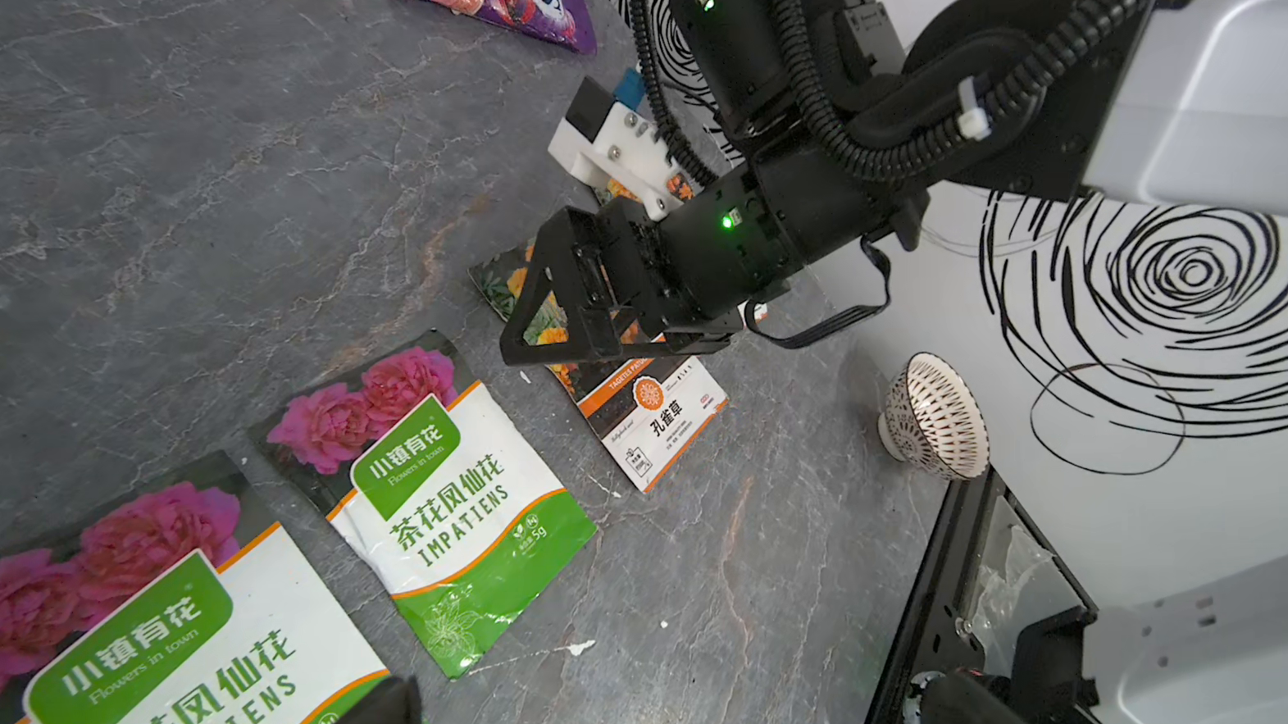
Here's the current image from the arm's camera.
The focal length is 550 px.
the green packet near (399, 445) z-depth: 28 centimeters
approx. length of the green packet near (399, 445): 15 centimeters
